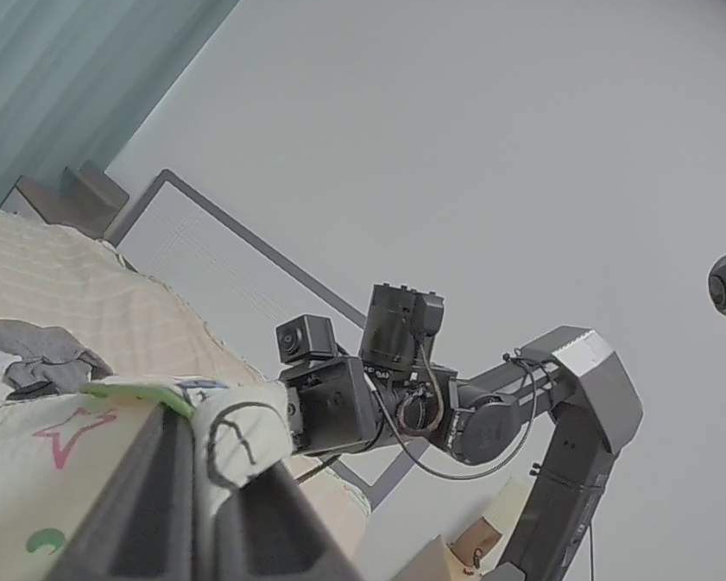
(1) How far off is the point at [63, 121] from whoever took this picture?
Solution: 1.43m.
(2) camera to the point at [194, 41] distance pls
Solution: 1.79m.
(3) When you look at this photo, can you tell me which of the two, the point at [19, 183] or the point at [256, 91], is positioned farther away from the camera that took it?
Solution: The point at [256, 91].
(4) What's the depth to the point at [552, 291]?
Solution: 1.57m.
